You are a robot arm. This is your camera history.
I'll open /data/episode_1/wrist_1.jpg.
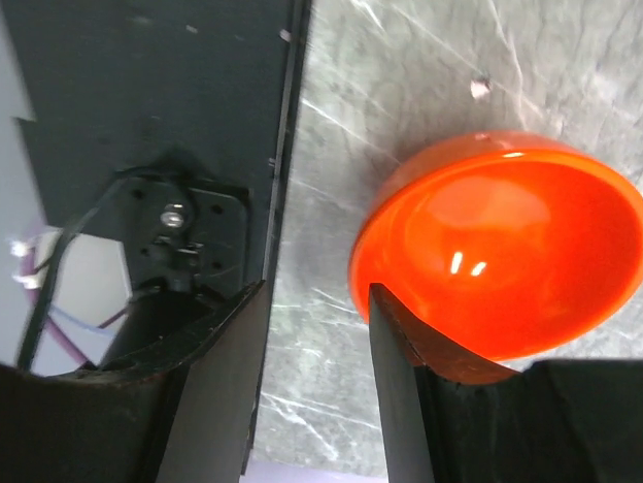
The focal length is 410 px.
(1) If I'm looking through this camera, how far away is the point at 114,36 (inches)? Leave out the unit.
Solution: 6.4
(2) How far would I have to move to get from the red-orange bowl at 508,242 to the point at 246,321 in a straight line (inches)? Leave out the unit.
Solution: 5.3
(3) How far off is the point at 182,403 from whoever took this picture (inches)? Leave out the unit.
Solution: 2.7
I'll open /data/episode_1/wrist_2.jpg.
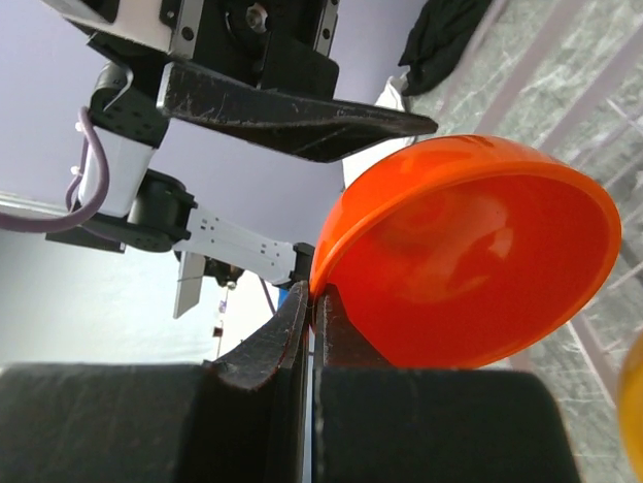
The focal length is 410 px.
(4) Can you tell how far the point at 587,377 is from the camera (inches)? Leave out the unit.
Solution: 10.6
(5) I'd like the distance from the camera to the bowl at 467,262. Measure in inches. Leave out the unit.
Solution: 7.3
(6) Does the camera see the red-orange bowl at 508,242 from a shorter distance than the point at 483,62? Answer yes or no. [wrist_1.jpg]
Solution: No
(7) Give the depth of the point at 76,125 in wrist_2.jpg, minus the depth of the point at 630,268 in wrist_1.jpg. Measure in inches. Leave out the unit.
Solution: 24.6
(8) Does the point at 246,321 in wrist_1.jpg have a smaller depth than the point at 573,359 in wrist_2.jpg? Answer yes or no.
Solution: Yes
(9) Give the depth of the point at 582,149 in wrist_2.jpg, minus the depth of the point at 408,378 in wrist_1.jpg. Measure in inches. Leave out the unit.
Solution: 9.3
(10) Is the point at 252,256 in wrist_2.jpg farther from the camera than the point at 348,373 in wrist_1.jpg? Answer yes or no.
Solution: Yes
